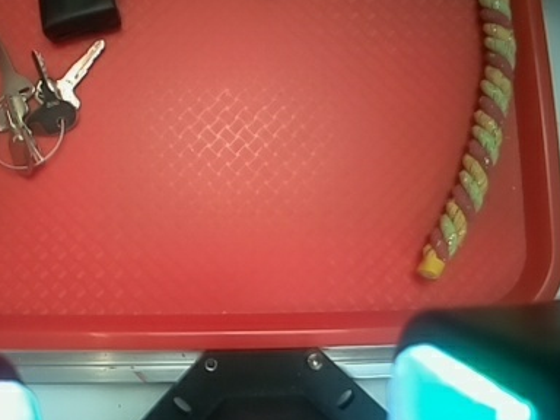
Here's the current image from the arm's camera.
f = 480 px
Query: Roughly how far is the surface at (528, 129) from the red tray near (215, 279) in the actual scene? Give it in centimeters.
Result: Looks like 22.2 cm.
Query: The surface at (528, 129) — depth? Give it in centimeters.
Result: Roughly 32.0 cm.
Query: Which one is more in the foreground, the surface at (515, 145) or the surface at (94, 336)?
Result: It looks like the surface at (94, 336) is nearer.
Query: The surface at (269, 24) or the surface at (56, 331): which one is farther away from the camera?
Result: That's the surface at (269, 24).
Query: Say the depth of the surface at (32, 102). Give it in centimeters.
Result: It's 28.3 cm away.
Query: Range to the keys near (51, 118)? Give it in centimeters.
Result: Around 28.4 cm.
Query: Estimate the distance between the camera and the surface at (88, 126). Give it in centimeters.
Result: Around 28.8 cm.
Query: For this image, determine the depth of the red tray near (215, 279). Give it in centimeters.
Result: Around 29.0 cm.
